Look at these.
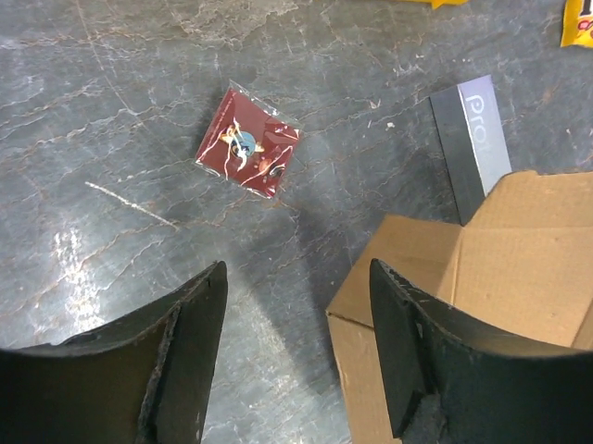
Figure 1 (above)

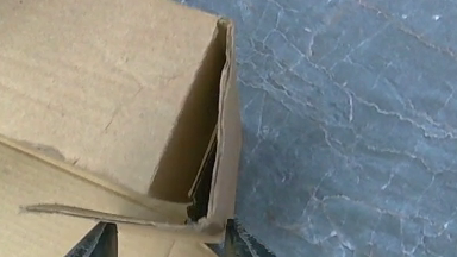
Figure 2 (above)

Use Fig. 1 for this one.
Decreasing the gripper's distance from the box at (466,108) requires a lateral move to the right.
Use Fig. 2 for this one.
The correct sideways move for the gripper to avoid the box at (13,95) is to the right.
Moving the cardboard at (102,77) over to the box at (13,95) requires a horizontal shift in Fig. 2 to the left.
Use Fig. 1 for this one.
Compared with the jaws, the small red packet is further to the left in the image.
